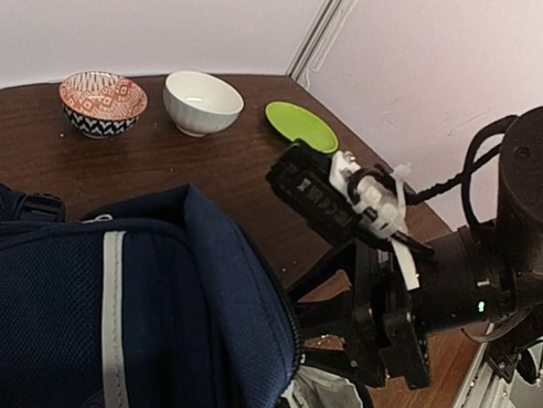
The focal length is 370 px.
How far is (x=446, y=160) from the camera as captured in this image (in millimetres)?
759

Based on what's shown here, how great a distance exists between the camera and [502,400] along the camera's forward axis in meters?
0.429

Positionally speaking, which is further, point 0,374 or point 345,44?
point 345,44

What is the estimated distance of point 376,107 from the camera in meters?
0.847

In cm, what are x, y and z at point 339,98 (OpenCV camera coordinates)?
(17.3, -26.6, 90.9)

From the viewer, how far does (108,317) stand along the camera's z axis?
0.501 ft

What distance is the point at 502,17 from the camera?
0.594 metres

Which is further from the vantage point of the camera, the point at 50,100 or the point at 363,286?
the point at 50,100

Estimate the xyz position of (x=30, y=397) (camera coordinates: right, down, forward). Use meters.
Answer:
(-0.112, 0.089, 0.131)

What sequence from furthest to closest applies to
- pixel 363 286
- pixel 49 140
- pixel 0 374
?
pixel 49 140 > pixel 363 286 > pixel 0 374

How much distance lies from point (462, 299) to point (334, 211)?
84 millimetres

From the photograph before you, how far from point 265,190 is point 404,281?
354mm

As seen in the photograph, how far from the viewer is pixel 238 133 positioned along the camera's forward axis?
0.602 m

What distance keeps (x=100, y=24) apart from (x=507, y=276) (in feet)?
2.007

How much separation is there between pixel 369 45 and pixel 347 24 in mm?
83

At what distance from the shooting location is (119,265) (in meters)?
0.162

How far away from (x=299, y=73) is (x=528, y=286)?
0.887m

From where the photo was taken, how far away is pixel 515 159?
12.0cm

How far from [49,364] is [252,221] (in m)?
0.339

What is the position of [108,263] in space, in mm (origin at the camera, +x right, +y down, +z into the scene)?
(-77, 28, 164)

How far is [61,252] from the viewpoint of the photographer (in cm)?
16.9

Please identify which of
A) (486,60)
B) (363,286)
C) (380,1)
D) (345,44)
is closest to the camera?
(363,286)

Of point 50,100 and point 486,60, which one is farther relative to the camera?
point 486,60
